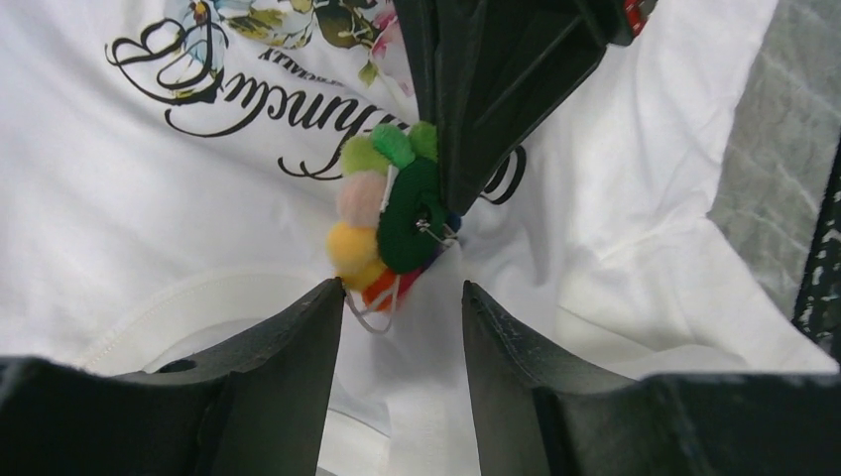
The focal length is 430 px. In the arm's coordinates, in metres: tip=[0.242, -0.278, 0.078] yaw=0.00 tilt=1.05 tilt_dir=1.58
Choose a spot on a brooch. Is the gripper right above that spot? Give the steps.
Brooch: pixel (391, 213)
Spot straight below the gripper: (401, 290)
Error right in the picture ≈ -0.003 m
Error up in the picture ≈ 0.024 m
Picture right, in the arm's axes = (cos(yaw), sin(yaw)) = (cos(0.00), sin(0.00)) = (1.000, 0.000)
Picture up, in the arm's axes = (-sin(yaw), cos(yaw)) = (0.000, 1.000)
Move = error right · picture right + error up · picture up = -0.003 · (1.000, 0.000) + 0.024 · (0.000, 1.000) = (-0.003, 0.024) m
Goal = tip + move = (0.242, -0.278) + (-0.003, 0.024) = (0.239, -0.254) m
Length of the move = √((-0.003)² + 0.024²) = 0.024 m
Lined up (within 0.02 m)? 0.024 ≥ 0.02, so no
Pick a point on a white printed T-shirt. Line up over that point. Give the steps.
White printed T-shirt: pixel (149, 198)
Spot straight below the gripper: (401, 290)
Error right in the picture ≈ -0.129 m
Error up in the picture ≈ 0.046 m
Picture right, in the arm's axes = (cos(yaw), sin(yaw)) = (cos(0.00), sin(0.00)) = (1.000, 0.000)
Picture up, in the arm's axes = (-sin(yaw), cos(yaw)) = (0.000, 1.000)
Move = error right · picture right + error up · picture up = -0.129 · (1.000, 0.000) + 0.046 · (0.000, 1.000) = (-0.129, 0.046) m
Goal = tip + move = (0.242, -0.278) + (-0.129, 0.046) = (0.113, -0.232) m
Length of the move = √((-0.129)² + 0.046²) = 0.137 m
Already lined up (within 0.02 m)? 0.137 ≥ 0.02, so no
